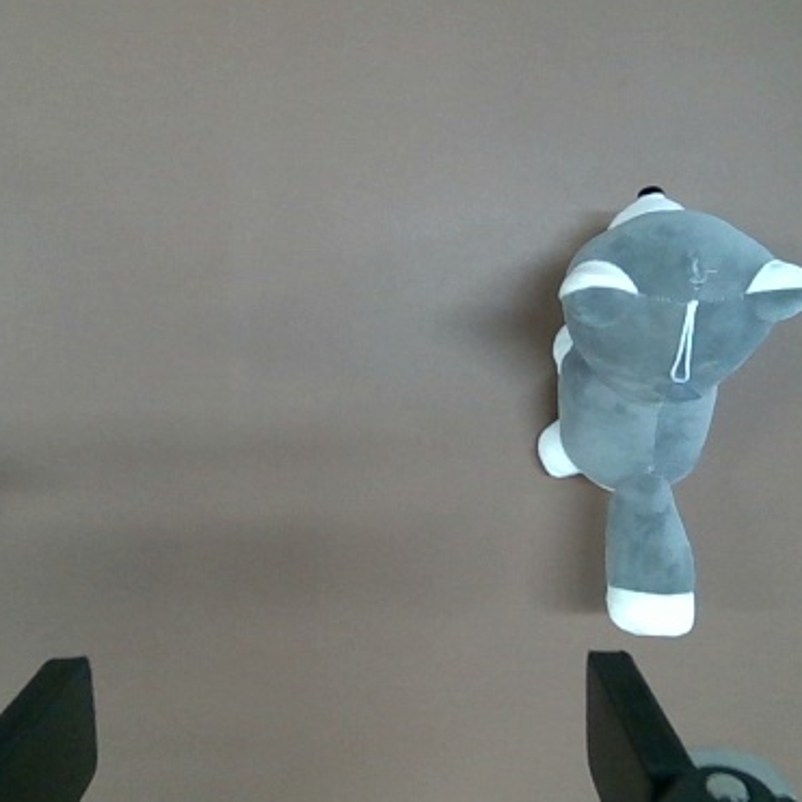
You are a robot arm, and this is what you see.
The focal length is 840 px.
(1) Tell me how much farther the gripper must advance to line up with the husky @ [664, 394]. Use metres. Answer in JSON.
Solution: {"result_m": 0.324}
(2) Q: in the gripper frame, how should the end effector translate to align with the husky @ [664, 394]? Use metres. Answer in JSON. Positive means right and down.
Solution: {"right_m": 0.170, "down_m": -0.003}
